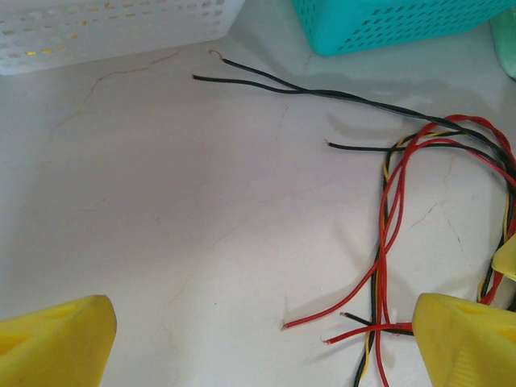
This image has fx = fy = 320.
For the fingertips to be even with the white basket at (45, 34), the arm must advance 15 centimetres.
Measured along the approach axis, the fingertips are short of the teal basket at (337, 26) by 21 centimetres.
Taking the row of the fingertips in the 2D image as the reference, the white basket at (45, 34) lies above it.
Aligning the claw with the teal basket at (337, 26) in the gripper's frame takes 6 centimetres to the right and 8 centimetres up.
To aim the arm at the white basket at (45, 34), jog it 13 centimetres to the left and 8 centimetres up.
